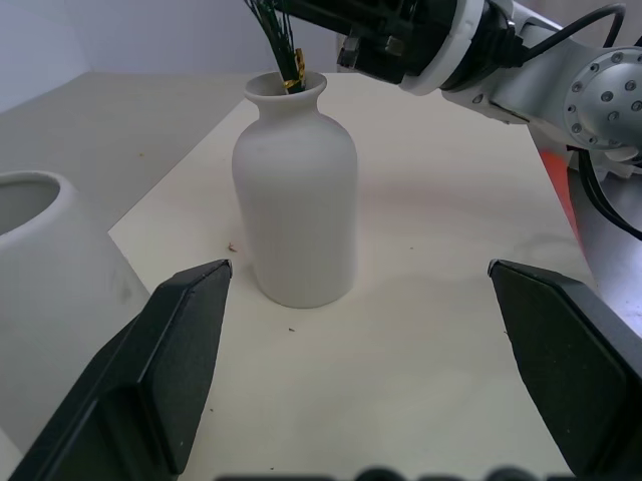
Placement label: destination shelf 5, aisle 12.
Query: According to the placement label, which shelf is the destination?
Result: The destination is shelf 5.
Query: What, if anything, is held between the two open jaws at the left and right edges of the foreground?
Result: Nothing is held between the two foreground jaws.
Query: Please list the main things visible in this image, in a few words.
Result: Two white vases, green stems, a robot arm, black gripper jaws, a pale tabletop
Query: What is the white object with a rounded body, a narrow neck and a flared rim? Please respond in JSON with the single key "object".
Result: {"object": "vase"}
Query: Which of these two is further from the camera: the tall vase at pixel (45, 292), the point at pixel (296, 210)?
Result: the point at pixel (296, 210)
